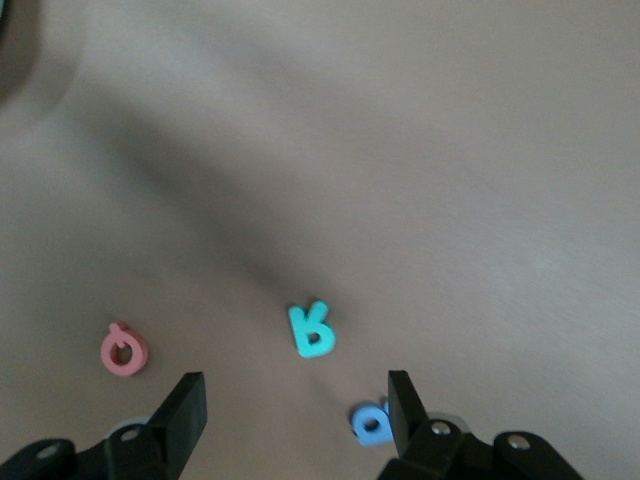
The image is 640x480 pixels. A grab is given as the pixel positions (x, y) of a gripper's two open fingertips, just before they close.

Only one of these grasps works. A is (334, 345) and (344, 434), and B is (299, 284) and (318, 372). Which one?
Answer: B

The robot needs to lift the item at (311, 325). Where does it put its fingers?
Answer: [[280, 334], [348, 319]]

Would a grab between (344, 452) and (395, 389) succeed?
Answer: Yes

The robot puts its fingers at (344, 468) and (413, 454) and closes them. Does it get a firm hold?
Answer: No

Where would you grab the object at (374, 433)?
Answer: [[329, 431], [411, 414]]

